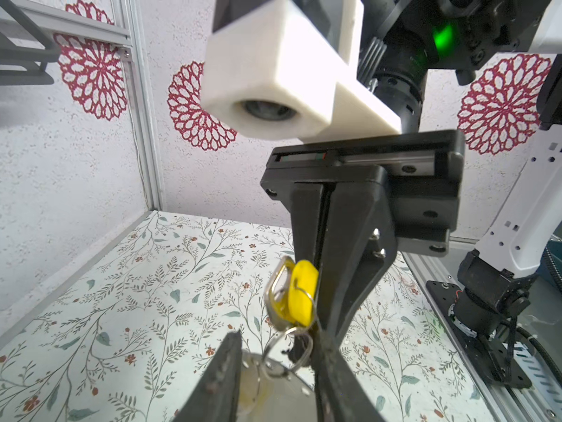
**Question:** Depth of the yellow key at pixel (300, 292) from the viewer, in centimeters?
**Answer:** 9.4 cm

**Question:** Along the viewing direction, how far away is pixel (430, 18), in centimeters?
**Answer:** 15.0 cm

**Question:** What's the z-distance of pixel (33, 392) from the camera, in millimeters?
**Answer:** 297 mm

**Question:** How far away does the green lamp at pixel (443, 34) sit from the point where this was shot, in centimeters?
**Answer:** 15.2 cm

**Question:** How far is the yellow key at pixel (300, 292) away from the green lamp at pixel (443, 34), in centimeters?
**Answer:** 17.7 cm

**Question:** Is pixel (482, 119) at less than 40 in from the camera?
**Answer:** Yes

